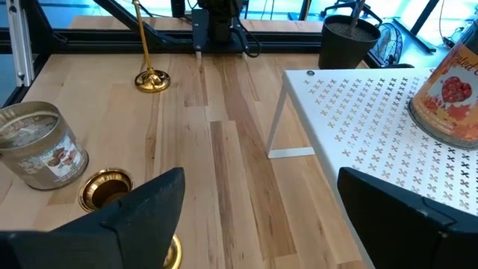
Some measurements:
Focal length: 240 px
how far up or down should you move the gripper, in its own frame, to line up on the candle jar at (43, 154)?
Down: 0.061 m.

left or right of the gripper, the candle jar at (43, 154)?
Left.

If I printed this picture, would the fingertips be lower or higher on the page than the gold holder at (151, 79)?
Lower.

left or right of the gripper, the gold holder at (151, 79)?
Left.

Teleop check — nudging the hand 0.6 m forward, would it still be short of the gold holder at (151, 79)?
No.

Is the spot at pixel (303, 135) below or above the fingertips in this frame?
Above.

